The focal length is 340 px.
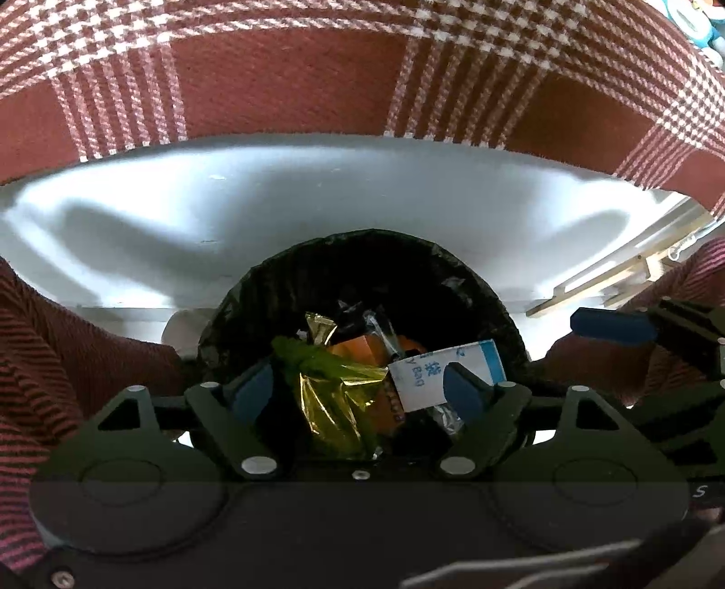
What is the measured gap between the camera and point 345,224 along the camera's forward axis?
1.269 ft

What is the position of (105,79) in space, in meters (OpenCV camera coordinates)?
(-0.141, -0.114, 0.120)

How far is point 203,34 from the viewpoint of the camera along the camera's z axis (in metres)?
0.117

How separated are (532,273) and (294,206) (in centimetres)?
44.0

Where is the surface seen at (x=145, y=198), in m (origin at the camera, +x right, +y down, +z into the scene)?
(-0.227, -0.093, 0.297)

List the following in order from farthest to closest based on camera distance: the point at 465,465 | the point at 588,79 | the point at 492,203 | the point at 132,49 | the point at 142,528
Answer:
1. the point at 492,203
2. the point at 588,79
3. the point at 132,49
4. the point at 465,465
5. the point at 142,528

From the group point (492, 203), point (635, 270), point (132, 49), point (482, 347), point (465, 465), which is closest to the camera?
point (465, 465)

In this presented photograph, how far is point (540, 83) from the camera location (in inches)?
6.08

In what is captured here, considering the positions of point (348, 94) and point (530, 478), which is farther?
point (348, 94)

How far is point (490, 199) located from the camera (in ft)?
1.160

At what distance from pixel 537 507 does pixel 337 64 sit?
0.624ft

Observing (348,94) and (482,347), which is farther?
(482,347)

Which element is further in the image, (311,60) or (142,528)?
(311,60)

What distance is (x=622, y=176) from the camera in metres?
0.225

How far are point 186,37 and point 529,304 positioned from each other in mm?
772

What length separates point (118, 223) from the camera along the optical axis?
0.326 meters

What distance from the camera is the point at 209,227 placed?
36.6cm

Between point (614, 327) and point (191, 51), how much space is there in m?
0.277

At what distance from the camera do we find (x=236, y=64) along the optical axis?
13.8 centimetres

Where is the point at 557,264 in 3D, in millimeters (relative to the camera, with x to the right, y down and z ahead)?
(352, -38, 531)

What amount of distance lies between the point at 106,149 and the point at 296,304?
9.85 inches

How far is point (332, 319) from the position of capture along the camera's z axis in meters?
0.386

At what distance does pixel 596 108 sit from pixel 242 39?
22.0 cm
